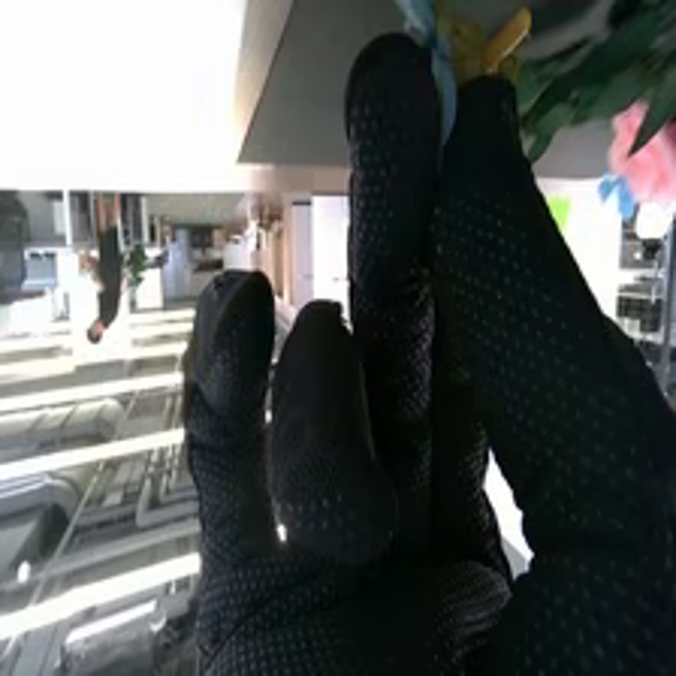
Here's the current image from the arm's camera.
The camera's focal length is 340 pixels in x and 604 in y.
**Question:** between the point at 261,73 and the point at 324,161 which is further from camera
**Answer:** point at 324,161

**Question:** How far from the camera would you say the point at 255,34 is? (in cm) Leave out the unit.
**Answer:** 11.1

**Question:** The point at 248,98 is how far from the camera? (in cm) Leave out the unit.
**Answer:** 15.1

